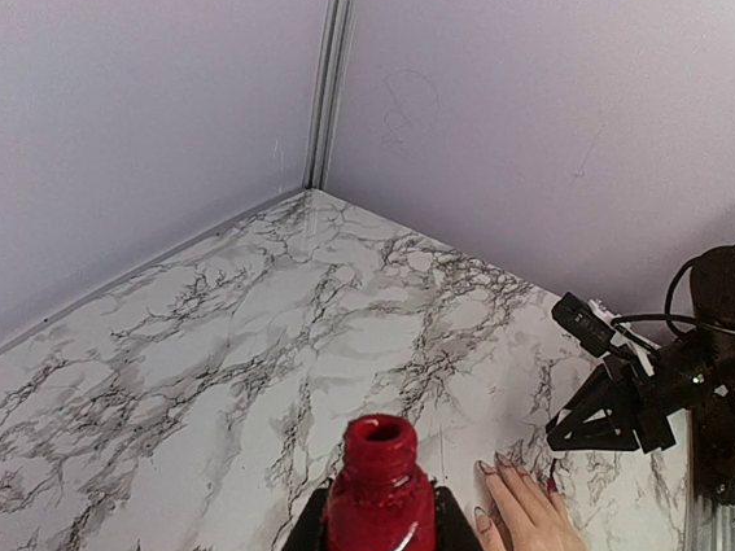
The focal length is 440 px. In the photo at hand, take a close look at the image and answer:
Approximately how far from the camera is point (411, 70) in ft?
2.153

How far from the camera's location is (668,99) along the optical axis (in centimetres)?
47.5

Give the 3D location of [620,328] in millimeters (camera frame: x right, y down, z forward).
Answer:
(198, 41, 302)

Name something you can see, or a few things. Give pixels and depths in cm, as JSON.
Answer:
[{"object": "uncapped red bottle", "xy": [380, 504], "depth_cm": 6.7}]

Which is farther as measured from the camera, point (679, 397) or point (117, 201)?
point (117, 201)

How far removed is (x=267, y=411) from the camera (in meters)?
0.390

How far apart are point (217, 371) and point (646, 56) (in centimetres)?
66.8

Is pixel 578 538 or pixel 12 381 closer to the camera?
pixel 578 538

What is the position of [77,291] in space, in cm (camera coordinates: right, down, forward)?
(-36.8, 1.9, 47.2)

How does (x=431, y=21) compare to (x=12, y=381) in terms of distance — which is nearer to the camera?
(x=12, y=381)

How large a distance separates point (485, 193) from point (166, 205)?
488 mm

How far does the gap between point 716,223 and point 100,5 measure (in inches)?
33.06

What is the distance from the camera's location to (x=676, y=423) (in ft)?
1.435

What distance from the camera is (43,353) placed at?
1.246 ft

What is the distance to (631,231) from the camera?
58.3cm

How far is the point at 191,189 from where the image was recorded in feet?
1.924

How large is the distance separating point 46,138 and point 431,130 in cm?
55.8

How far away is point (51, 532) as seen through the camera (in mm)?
242
